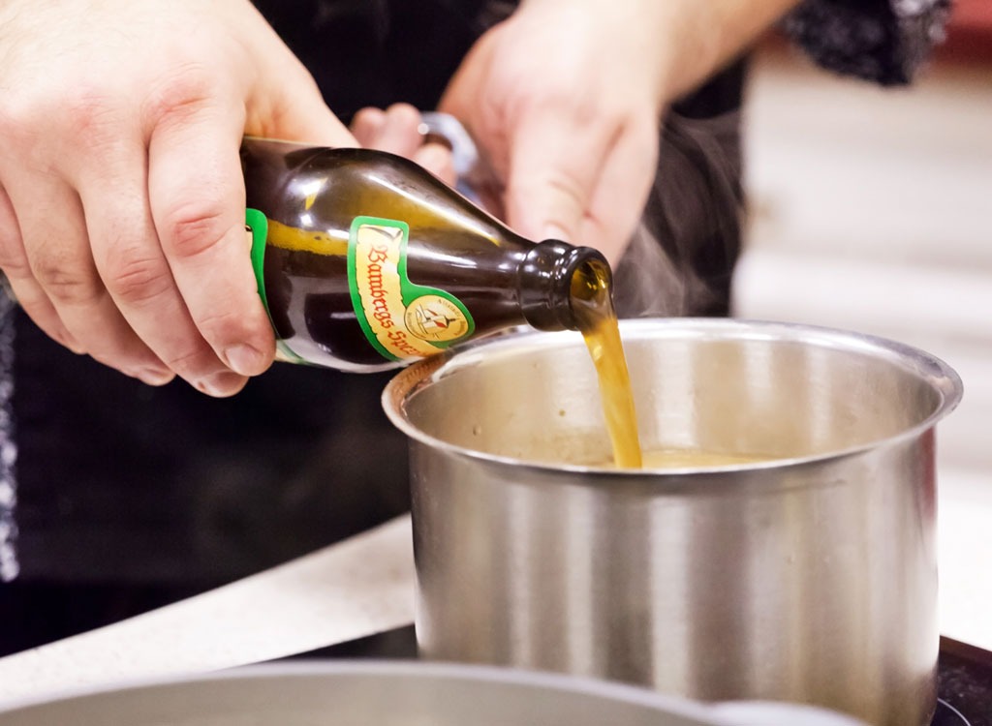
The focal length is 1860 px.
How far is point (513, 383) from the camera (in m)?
0.61
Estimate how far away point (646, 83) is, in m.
0.74
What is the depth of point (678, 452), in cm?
65.3
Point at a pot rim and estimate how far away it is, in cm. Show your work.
Position in the image: (678, 329)
Opposite edges: (385, 393), (956, 373)
Size in pixels = sqrt((956 - 385)**2 + (393 - 373)**2) = 571 px
Physical size ~ 17.8 cm
Depth = focal length * physical size / size in pixels = 1860 * 17.8 / 571 = 58.0 cm
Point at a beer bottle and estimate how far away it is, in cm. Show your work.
Position in the image: (393, 259)
Opposite edges: (247, 225), (607, 287)
Size in pixels = sqrt((607 - 247)**2 + (287 - 225)**2) = 365 px
Physical size ~ 11.6 cm
Depth = focal length * physical size / size in pixels = 1860 * 11.6 / 365 = 59.1 cm
